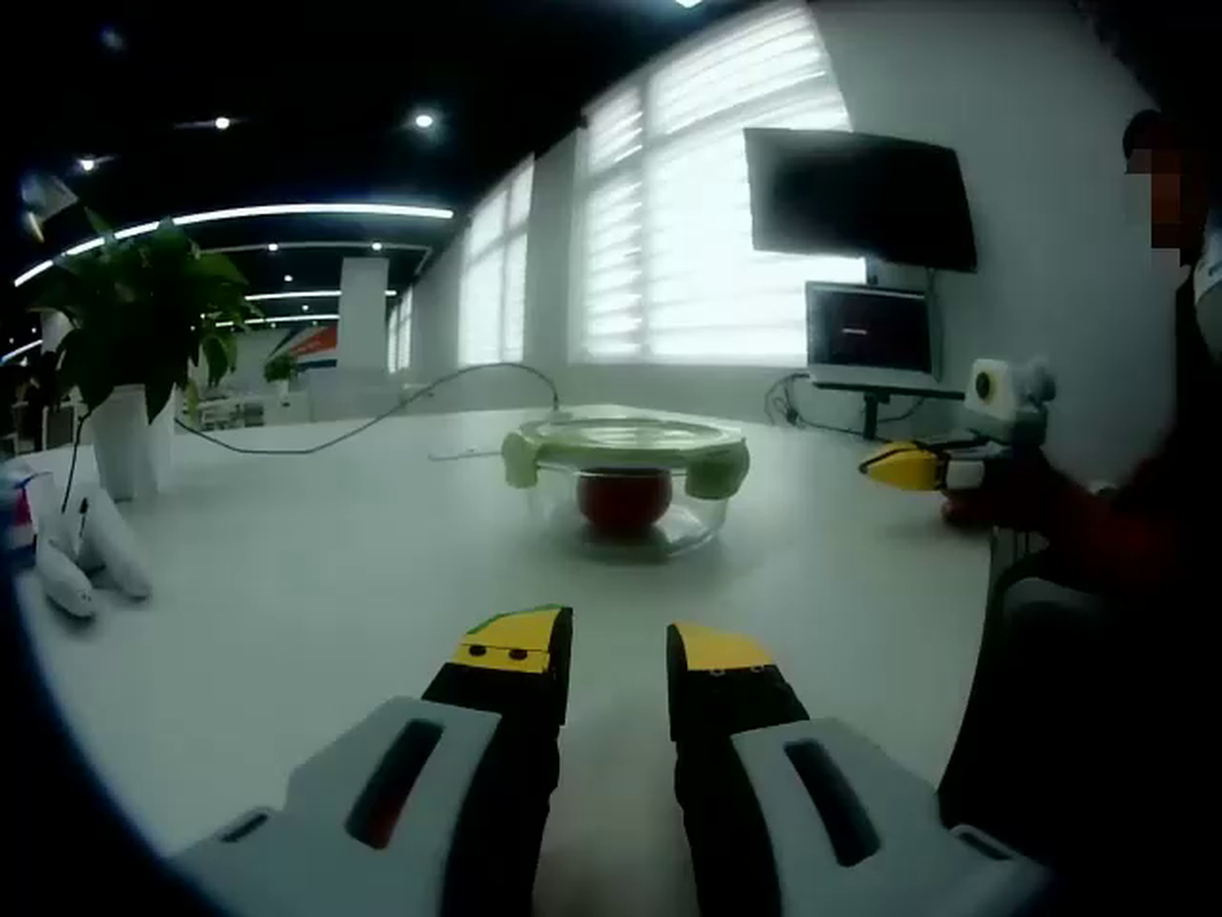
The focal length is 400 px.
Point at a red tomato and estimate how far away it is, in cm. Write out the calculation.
Pixel: (625, 501)
Edges: (579, 504), (669, 504)
Size in pixels = 669 − 579 = 90 px
Actual size ≈ 6.4 cm
Depth = focal length × actual size / size in pixels = 400 × 6.4 / 90 = 28.4 cm
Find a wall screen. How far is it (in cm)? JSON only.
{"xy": [860, 191], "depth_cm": 74.6}
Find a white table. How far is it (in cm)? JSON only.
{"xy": [344, 575], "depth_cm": 19.1}
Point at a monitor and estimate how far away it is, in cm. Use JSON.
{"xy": [869, 335], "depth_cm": 87.2}
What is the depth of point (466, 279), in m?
4.04
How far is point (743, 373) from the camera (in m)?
1.54
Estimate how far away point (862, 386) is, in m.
0.68
